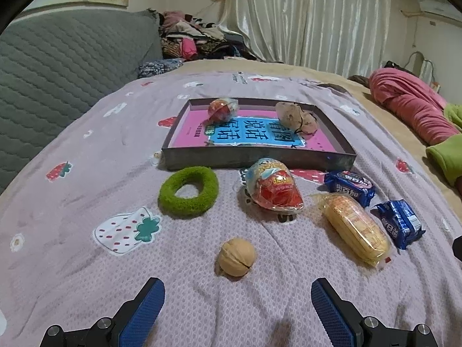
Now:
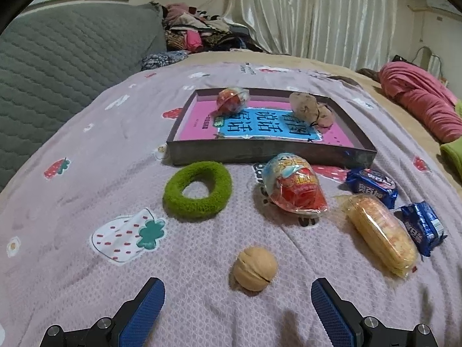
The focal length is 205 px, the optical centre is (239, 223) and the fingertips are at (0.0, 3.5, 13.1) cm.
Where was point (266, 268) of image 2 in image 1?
[245, 255]
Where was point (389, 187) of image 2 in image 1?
[365, 187]
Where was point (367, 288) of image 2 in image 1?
[340, 276]
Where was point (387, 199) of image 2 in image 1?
[363, 197]
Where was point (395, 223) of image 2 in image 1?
[367, 218]
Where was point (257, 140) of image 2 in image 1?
[244, 147]
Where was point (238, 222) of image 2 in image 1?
[223, 219]
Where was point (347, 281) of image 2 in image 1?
[320, 269]
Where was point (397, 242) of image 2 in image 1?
[369, 234]
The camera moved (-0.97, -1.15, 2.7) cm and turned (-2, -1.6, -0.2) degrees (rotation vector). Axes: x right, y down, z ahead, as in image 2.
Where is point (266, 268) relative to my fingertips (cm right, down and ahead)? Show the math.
Match in image 1: (245, 255)
Lens distortion: small
Corrected for the turn = (245, 255) rotated by (2, 1.6, 0.2) degrees = (251, 248)
Parallax in y = 248 - 268 = -20 px
Pixels from centre = 248 - 223 = 25 px
Depth = (focal length * move down - pixels from centre * move ahead) / parallax = (205 * (-1.15) - 25 * 2.7) / (-20) = (-235.75 - 67.5) / (-20) = -303.25 / (-20) = 15.2 cm
Right of the camera = (x - centre x) * depth / focal length = (266 - 239) * 15.2 / 205 = 2.0 cm
Down from the camera = (y - centre y) * depth / focal length = (268 - 223) * 15.2 / 205 = 3.3 cm
Offset = (right, down, depth) - fingertips = (2.0, 3.3, 15.2) - (0.0, 3.5, 13.1) = (2.0, -0.2, 2.1) cm
Would the fingertips close on that exact spot? no
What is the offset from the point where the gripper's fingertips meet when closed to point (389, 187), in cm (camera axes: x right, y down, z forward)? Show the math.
Match in image 1: (365, 187)
Lens distortion: too large to triangulate
Depth ~ 19.9 cm
Right of the camera ~ 18.3 cm
Down from the camera ~ -4.5 cm
Offset = (right, down, depth) - fingertips = (18.3, -4.5, 19.9) - (0.0, 3.5, 13.1) = (18.3, -8.0, 6.8) cm
Would the fingertips close on that exact spot? no
